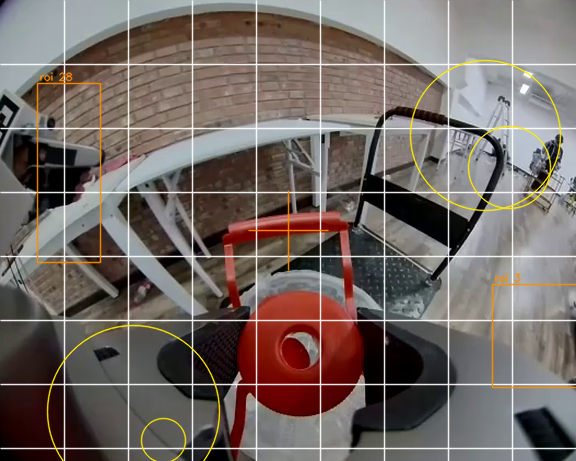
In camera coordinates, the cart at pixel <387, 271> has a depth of twenty-seven inches.
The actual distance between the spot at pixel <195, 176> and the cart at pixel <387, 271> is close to forty-six inches.
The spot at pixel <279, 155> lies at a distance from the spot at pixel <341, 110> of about twenty-six inches.
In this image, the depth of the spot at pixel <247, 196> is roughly forty-six inches.
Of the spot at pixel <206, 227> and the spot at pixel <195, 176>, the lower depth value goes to the spot at pixel <195, 176>.
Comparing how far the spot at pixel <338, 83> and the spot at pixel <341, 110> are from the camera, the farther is the spot at pixel <341, 110>.
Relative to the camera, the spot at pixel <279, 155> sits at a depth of forty-three inches.
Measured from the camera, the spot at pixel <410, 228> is forty-four inches away.
